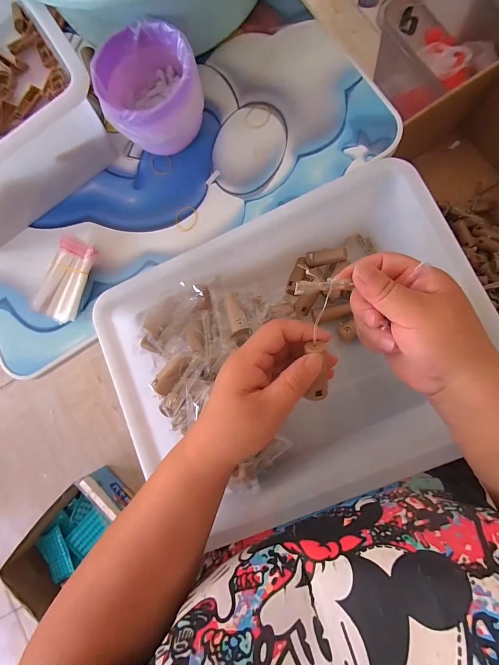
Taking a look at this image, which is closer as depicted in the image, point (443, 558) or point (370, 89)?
point (443, 558)

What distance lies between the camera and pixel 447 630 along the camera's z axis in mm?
161

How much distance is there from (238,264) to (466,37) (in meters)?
1.012

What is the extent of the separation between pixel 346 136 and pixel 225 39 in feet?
0.696

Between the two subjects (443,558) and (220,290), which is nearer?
(443,558)

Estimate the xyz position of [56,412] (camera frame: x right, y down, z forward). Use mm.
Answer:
(-613, 255, 1000)

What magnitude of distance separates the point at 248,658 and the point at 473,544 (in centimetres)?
14.6

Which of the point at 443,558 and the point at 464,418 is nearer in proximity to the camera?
the point at 443,558

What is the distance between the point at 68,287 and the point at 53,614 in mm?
329

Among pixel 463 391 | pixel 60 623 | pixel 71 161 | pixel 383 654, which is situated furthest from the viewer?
pixel 71 161

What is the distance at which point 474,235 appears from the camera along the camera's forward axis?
57.8 centimetres

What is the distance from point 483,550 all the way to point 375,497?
77mm

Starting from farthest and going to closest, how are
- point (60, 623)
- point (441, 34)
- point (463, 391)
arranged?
point (441, 34) → point (60, 623) → point (463, 391)

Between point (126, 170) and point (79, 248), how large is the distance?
0.122 metres

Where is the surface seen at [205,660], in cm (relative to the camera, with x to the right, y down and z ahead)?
(-2.5, 18.7, 18.0)

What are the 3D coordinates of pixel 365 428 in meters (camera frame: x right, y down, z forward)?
(0.142, 0.118, 0.387)

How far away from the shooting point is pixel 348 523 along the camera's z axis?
0.232 metres

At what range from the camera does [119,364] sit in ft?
1.111

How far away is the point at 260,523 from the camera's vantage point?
30.4 centimetres

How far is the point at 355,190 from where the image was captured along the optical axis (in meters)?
0.345

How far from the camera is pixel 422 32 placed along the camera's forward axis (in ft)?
2.770

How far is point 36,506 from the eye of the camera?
943mm

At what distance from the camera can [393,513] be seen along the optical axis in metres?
0.226
